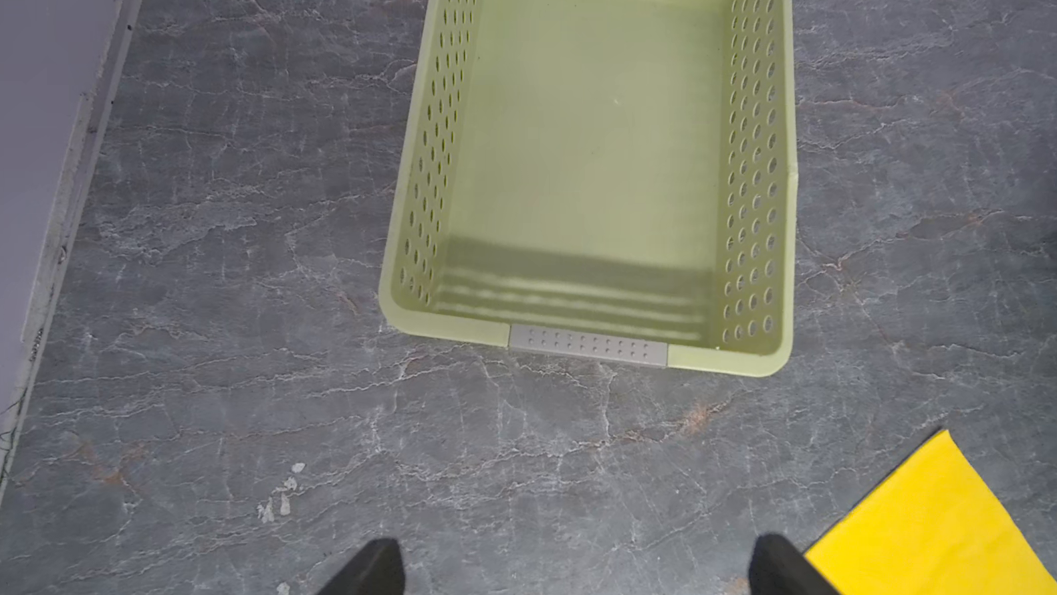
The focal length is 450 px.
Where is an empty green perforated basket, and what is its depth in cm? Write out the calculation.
Location: (763, 192)
Endpoints: (406, 133), (795, 146)
Apparent span = √((795 - 406)² + (146 - 133)²) = 389 px
Actual span ≈ 21.3 cm
Depth = focal length × actual span / apparent span = 450 × 21.3 / 389 = 24.6 cm
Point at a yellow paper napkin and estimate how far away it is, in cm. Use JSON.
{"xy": [947, 575], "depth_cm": 29.9}
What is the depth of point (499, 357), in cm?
30.2
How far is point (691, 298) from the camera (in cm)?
31.7
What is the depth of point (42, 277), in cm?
28.7
